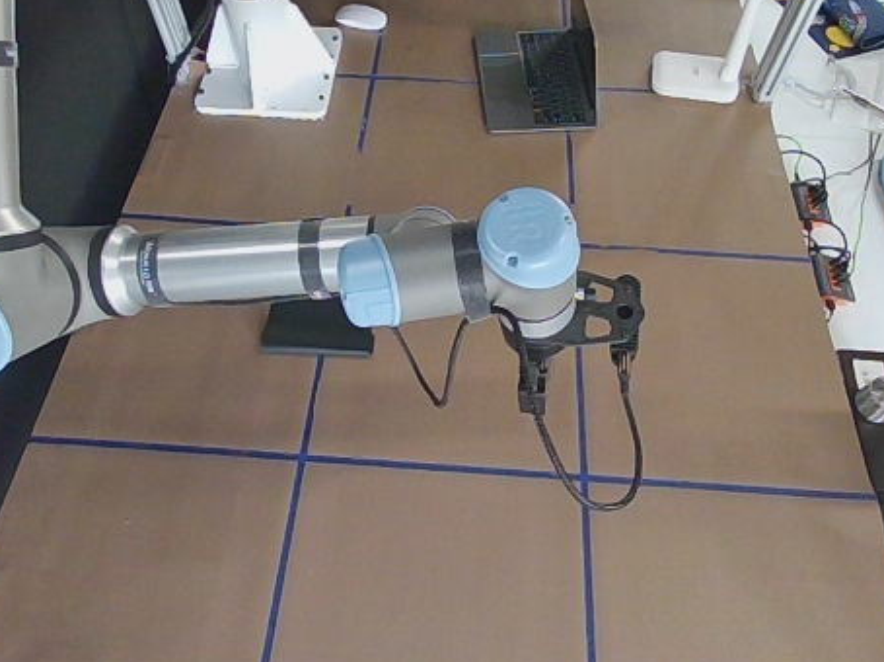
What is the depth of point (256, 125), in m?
1.40
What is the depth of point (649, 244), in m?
1.24
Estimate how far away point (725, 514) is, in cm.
97.8
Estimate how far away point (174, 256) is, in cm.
71.1
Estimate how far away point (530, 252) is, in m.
0.53
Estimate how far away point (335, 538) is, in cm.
96.3
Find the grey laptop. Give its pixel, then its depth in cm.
(532, 80), 146.7 cm
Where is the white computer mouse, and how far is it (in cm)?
(361, 16), 156.5 cm
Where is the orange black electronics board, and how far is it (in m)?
(832, 267), 1.288 m
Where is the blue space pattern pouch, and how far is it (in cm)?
(849, 16), 172.4 cm
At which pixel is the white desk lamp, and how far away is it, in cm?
(694, 76), 144.7 cm
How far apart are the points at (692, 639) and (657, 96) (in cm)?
98.4
